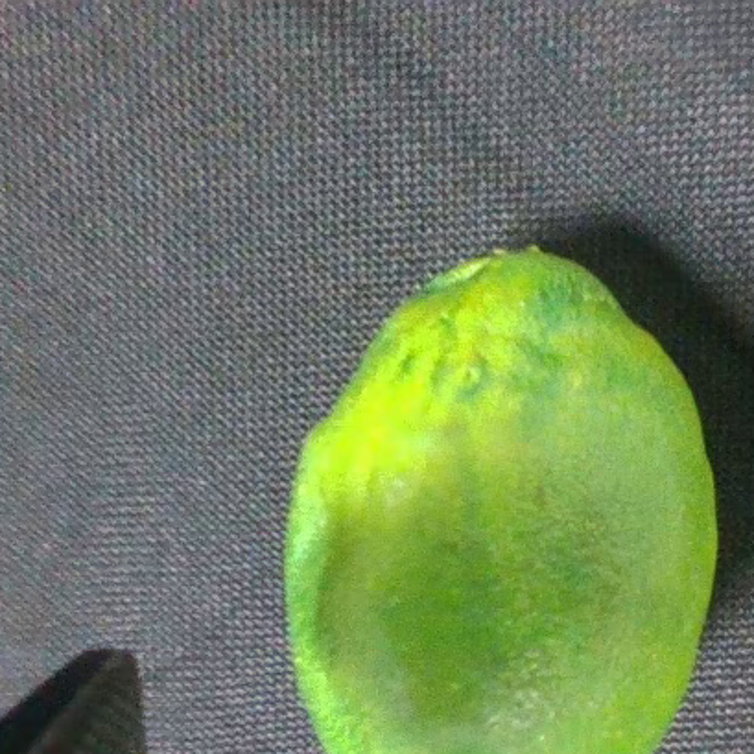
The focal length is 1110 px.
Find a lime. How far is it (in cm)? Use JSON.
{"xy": [502, 539], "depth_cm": 14.2}
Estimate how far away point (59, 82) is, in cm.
19.7
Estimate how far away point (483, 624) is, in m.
0.142
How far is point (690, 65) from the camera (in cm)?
18.6
